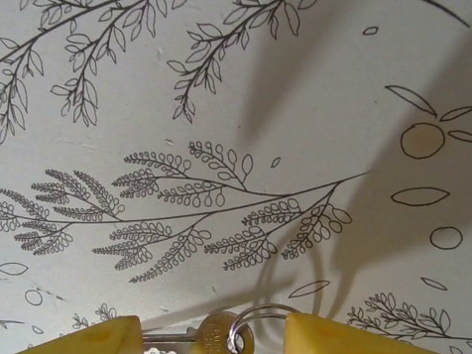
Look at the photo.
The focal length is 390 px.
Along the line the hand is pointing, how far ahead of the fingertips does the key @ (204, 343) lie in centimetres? About 0.7 cm.
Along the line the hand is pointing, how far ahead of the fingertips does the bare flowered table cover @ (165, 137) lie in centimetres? About 2.5 cm.
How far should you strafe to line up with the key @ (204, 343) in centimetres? Approximately 0.2 cm to the left.
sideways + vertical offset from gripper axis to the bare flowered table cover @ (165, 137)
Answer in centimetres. It's 1.2 cm to the left and 4.2 cm up.
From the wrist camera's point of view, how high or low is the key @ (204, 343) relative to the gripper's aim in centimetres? Shift 1.0 cm down to line up.
